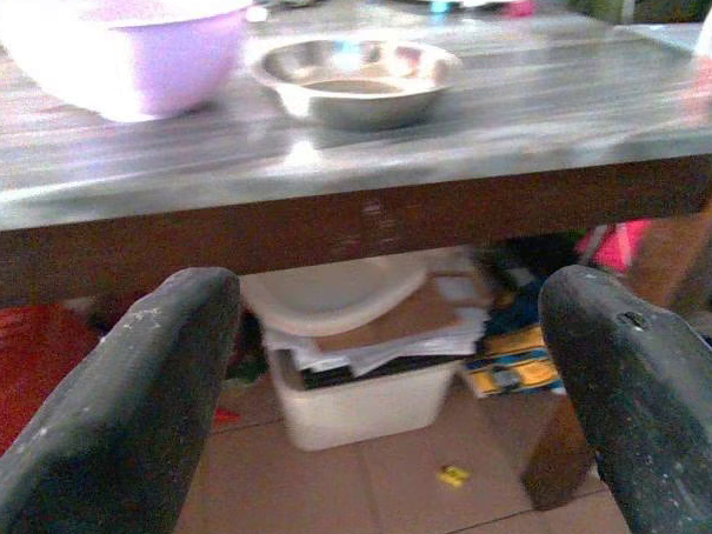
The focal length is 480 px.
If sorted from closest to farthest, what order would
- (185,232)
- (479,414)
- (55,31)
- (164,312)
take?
(164,312)
(55,31)
(185,232)
(479,414)

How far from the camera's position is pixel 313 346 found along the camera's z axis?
0.764 m

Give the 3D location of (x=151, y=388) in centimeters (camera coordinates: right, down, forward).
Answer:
(-2.7, 1.6, 6.3)

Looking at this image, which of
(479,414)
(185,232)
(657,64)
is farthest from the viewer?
(479,414)

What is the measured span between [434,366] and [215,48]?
0.645 metres

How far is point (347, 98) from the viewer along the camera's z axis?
279mm

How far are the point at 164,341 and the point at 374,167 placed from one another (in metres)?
0.223

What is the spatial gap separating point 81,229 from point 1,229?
0.169 feet

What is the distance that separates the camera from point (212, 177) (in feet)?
0.846

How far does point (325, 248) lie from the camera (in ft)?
1.129

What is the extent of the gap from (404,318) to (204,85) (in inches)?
23.15

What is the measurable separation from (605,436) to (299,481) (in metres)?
0.886

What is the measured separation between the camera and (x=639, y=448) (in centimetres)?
6.7

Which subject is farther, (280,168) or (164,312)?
(280,168)

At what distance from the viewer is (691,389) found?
6.0 cm

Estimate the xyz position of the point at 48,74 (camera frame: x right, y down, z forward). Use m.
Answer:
(-0.175, -0.110, 0.273)

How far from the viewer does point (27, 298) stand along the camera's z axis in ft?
1.011

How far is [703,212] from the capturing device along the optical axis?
0.440 metres

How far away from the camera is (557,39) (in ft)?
1.741

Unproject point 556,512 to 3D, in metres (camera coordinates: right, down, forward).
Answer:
(0.355, 0.436, 0.840)

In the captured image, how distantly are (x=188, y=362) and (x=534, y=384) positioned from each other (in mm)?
903

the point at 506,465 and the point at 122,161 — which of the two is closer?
the point at 122,161
